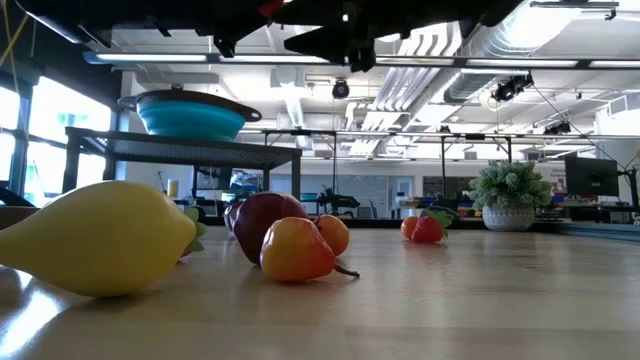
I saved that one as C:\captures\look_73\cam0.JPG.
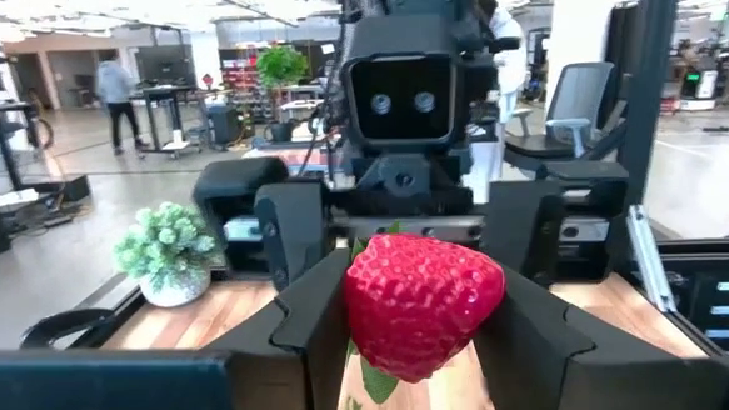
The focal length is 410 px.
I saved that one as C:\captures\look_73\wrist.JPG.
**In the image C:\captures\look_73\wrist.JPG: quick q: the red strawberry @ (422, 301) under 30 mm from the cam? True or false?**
False.

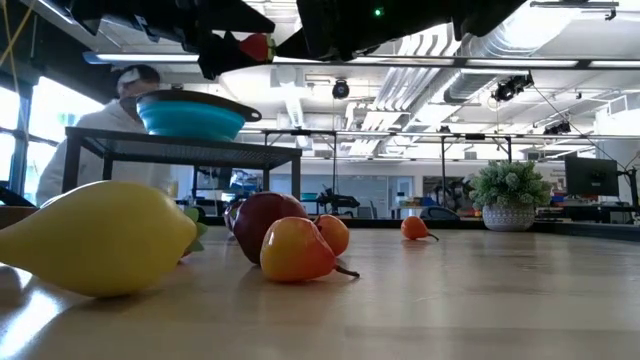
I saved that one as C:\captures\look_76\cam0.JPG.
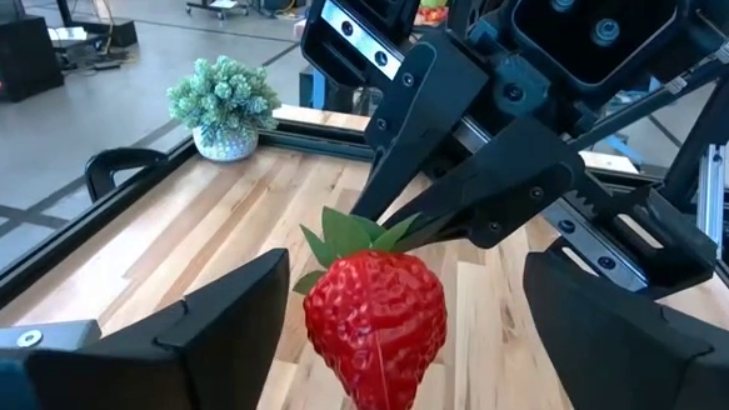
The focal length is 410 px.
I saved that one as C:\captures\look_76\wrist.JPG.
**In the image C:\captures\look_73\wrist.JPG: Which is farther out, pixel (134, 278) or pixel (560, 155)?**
Pixel (560, 155).

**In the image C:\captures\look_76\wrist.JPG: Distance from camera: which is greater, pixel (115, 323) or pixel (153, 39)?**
Pixel (153, 39).

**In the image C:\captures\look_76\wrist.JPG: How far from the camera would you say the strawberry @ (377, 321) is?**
79 mm.

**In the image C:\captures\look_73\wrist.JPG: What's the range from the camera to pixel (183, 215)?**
570 mm.

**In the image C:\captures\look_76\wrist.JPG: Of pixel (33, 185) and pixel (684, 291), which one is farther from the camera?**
Pixel (33, 185).

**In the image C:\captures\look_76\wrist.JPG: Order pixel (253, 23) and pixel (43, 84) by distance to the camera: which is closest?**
Pixel (43, 84).

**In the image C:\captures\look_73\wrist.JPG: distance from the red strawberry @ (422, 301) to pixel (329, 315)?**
19 mm.

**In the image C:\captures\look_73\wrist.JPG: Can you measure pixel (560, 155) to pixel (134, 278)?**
2350 mm.

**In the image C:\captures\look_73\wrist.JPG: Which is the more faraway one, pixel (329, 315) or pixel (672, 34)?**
Pixel (672, 34).

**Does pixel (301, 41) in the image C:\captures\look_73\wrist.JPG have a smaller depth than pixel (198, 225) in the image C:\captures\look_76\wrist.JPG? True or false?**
False.

